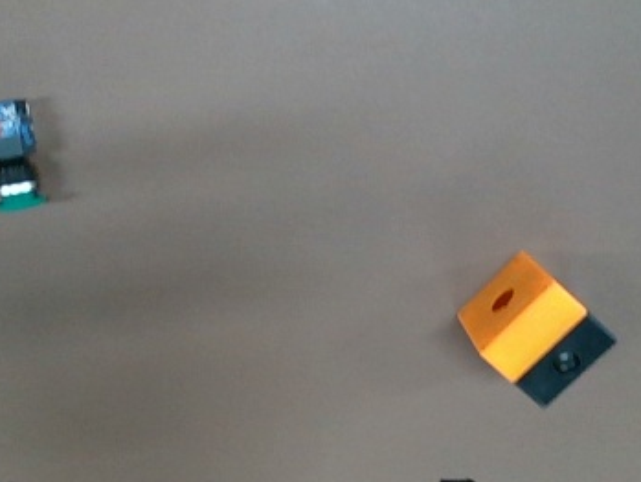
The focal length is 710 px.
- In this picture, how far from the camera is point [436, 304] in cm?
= 56.6
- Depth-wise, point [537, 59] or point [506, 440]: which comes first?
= point [537, 59]
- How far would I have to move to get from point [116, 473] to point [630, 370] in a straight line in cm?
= 43.6
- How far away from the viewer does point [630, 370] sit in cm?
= 58.8
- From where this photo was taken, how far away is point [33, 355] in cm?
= 56.6
